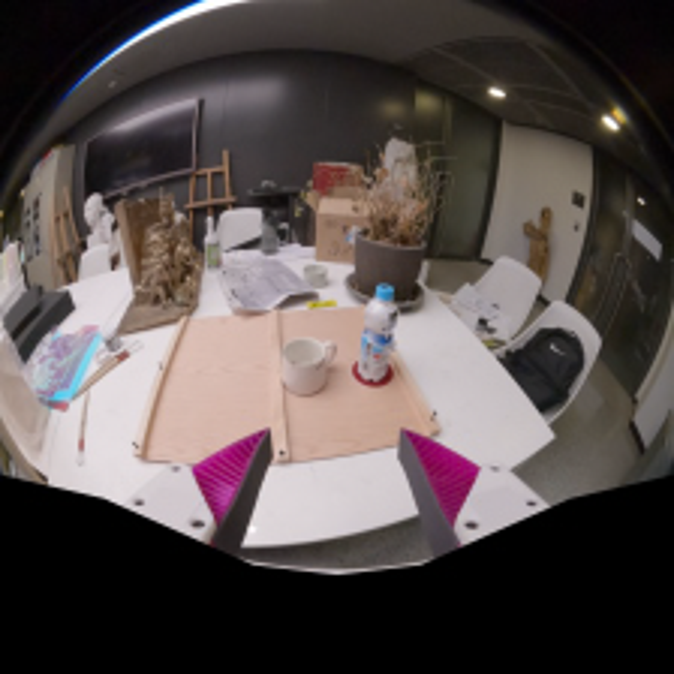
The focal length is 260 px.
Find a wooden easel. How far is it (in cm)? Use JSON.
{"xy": [212, 188], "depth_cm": 206.7}
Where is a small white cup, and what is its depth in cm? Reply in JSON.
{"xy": [308, 365], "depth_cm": 46.6}
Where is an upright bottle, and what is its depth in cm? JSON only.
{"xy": [377, 335], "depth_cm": 47.3}
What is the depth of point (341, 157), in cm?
228.6
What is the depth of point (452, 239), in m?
3.444
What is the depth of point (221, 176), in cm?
202.7
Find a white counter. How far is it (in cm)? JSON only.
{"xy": [482, 392], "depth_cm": 54.2}
